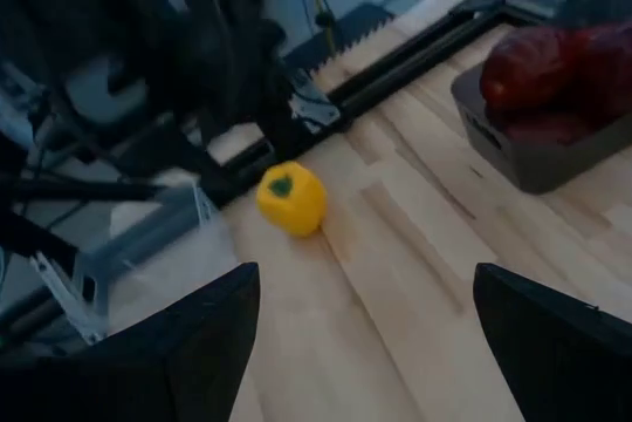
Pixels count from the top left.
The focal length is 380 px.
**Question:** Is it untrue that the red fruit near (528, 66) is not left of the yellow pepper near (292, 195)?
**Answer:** no

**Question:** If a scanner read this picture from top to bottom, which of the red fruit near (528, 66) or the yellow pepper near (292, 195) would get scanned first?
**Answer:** the red fruit

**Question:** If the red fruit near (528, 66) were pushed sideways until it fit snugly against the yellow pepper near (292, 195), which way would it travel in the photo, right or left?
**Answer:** left

